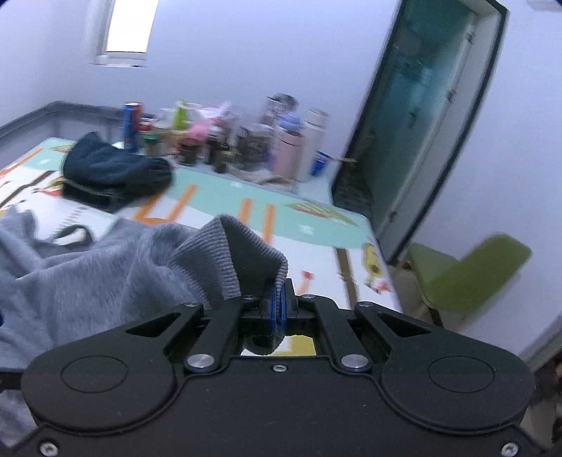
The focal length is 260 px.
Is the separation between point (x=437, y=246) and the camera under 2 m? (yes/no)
Yes.
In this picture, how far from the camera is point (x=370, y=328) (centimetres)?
7 cm.
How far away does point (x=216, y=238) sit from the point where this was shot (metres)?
0.12 m.
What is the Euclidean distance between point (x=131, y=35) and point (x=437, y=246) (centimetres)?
252 cm.
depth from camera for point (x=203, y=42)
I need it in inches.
45 in.
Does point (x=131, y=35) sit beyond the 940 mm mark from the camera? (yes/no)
Yes.
